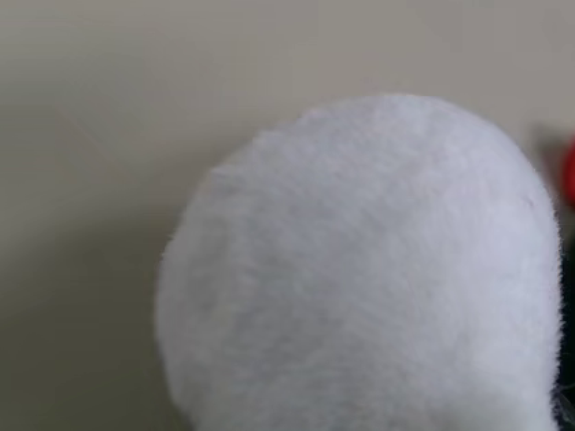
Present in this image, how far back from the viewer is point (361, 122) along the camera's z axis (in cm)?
7.5

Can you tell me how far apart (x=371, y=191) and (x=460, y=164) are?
0.044ft

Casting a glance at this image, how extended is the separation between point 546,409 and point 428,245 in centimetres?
2.5

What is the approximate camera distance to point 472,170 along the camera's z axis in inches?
2.75

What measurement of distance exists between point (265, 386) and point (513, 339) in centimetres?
3.0

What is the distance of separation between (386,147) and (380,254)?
0.61 inches

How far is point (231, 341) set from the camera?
0.065 metres

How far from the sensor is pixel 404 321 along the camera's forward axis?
6.0 centimetres

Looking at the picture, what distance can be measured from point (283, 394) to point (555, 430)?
3.4 centimetres

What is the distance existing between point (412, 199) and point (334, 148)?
0.013m

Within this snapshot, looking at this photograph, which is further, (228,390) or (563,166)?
(563,166)

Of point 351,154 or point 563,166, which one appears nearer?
point 351,154

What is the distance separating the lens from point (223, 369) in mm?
65

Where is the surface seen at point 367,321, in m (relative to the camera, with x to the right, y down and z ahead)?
(0.009, 0.012, 0.060)

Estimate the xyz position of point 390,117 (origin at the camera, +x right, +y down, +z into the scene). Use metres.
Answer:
(0.014, -0.014, 0.076)

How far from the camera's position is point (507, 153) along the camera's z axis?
76mm

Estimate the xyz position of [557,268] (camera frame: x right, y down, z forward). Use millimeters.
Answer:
(39, 8, 76)

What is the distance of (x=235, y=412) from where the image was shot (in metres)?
0.063

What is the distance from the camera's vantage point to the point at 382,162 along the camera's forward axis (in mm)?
68

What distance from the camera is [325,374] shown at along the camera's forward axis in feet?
0.194
